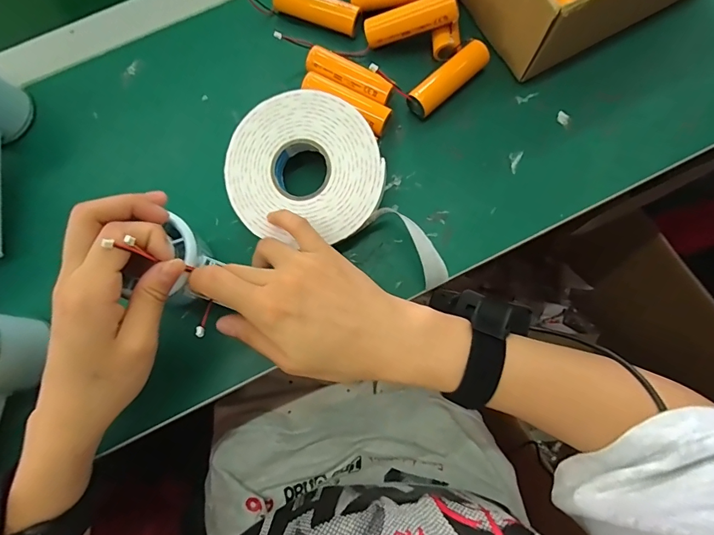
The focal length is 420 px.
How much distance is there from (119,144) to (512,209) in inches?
12.70

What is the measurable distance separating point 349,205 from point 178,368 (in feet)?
0.570

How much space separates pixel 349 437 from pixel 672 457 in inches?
11.37

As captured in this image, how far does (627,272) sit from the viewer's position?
0.779 meters

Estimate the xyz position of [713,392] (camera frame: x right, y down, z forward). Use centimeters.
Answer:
(57.1, 20.0, 67.2)

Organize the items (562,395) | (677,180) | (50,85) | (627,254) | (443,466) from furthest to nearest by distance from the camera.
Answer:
1. (627,254)
2. (677,180)
3. (443,466)
4. (50,85)
5. (562,395)

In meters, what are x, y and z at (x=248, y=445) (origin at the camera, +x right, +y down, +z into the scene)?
(-0.105, 0.174, 0.409)

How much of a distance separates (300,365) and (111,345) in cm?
9.8

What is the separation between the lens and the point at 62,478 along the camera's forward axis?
232 millimetres

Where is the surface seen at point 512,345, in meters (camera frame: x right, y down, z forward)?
(0.110, 0.055, 0.297)

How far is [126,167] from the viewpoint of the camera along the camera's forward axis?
13.99 inches

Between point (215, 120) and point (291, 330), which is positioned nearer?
point (291, 330)

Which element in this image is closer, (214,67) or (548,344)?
(548,344)

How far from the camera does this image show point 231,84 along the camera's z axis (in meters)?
0.376

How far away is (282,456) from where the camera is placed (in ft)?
1.346

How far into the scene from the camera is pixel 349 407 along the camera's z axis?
452mm

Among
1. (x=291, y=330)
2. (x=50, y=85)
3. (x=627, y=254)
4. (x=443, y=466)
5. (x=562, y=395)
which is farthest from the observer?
(x=627, y=254)

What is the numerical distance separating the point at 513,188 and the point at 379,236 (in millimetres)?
110

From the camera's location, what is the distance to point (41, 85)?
344 mm

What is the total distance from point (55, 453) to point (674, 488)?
333 millimetres

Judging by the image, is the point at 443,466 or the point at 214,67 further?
the point at 443,466

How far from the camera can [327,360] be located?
0.774 feet

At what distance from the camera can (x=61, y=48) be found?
0.353m
